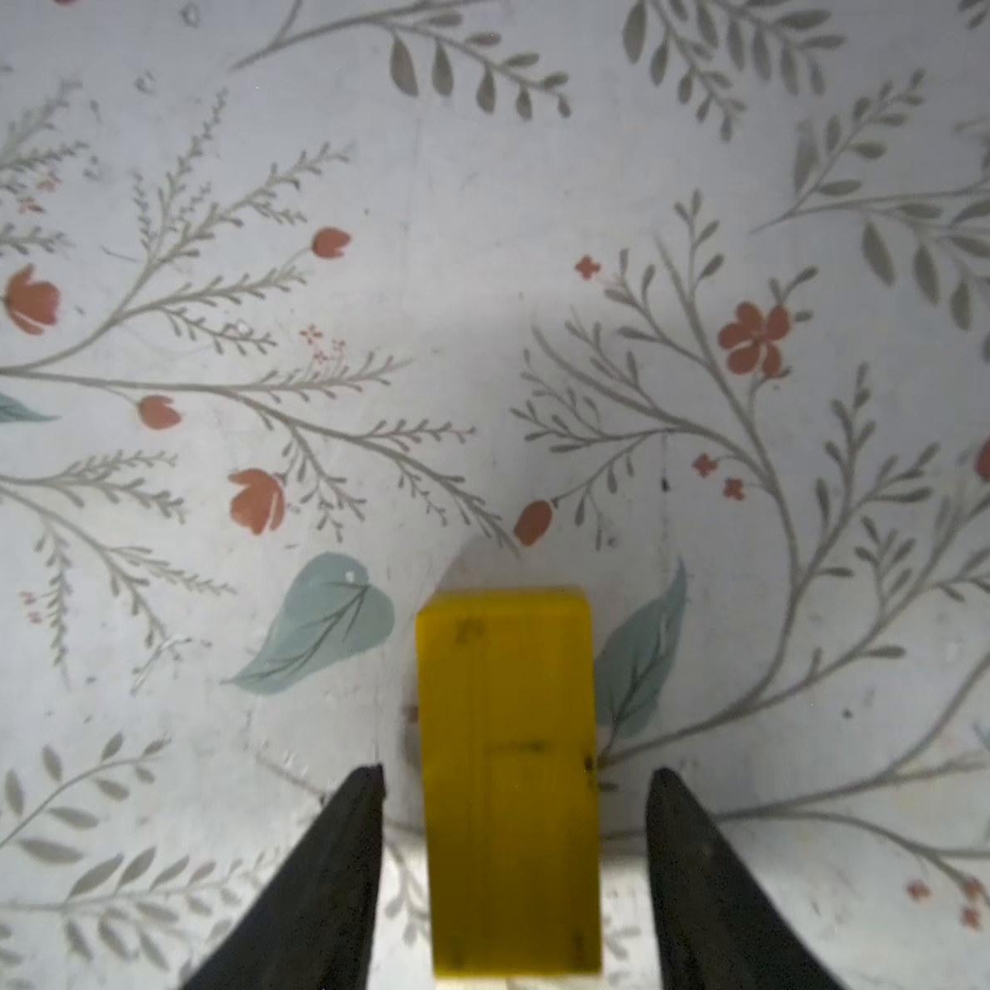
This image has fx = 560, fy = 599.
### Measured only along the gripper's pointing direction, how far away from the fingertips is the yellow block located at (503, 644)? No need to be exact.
8 mm

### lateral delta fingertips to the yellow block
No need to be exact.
left 3 mm

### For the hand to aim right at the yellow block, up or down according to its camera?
up

